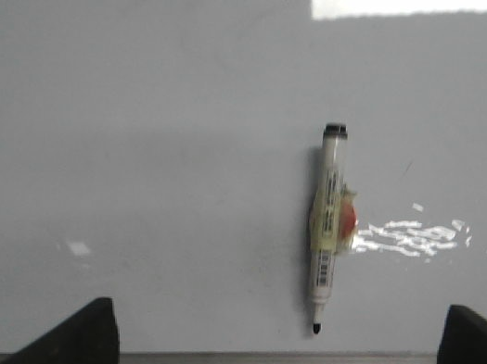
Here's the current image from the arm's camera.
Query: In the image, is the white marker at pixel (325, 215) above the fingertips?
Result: yes
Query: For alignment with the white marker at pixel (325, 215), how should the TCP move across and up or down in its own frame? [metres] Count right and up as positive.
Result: (0.030, -0.035)
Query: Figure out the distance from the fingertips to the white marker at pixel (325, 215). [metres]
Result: 0.173
